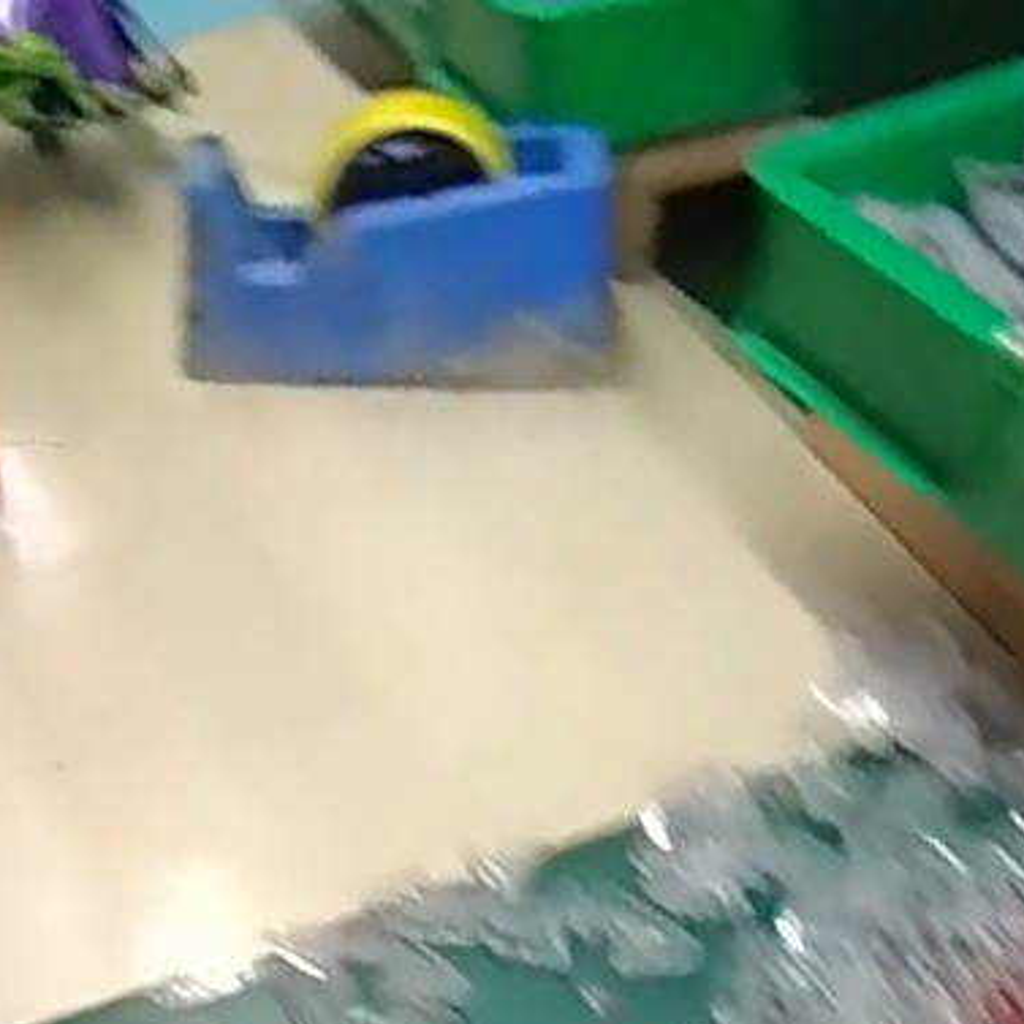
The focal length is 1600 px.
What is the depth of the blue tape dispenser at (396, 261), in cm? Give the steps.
Opposite edges: (187, 261), (613, 256)
Real size: about 19.6 cm
Apparent size = sqrt((613 - 187)^2 + (261 - 256)^2) = 426 px
Distance from the camera = focal length * real size / apparent size = 1600 * 19.6 / 426 = 73.6 cm
